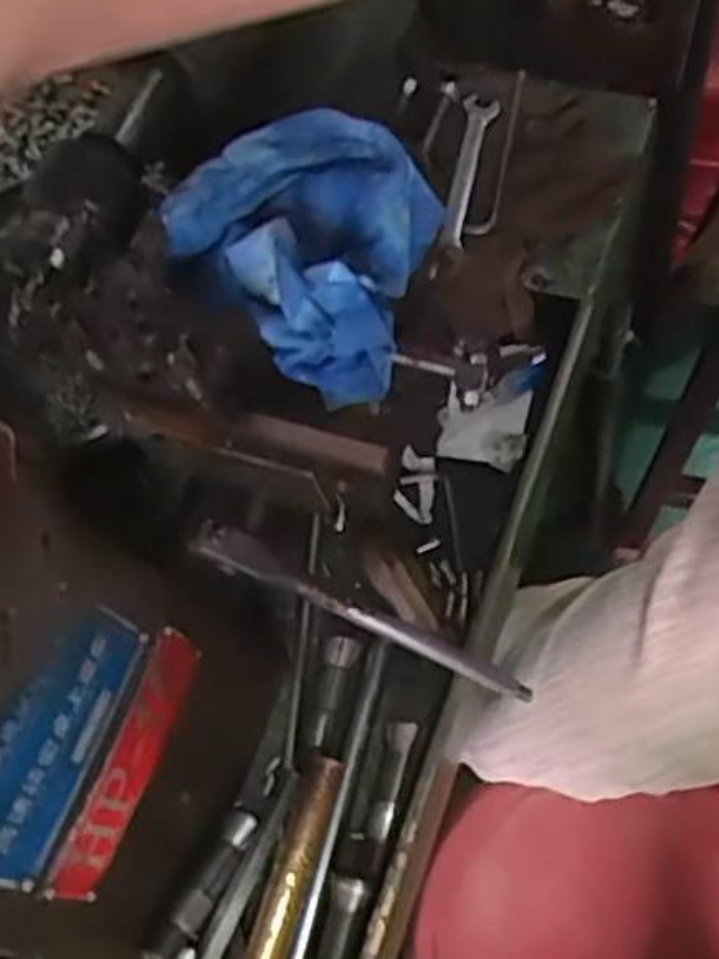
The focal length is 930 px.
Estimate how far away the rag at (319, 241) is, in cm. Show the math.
Edge pixels: (189, 173), (389, 391)
Real span: about 11.2 cm
Span in pixels = sqrt((389 - 189)^2 + (391 - 173)^2) = 296 px
Depth = focal length * real span / span in pixels = 930 * 11.2 / 296 = 35.2 cm
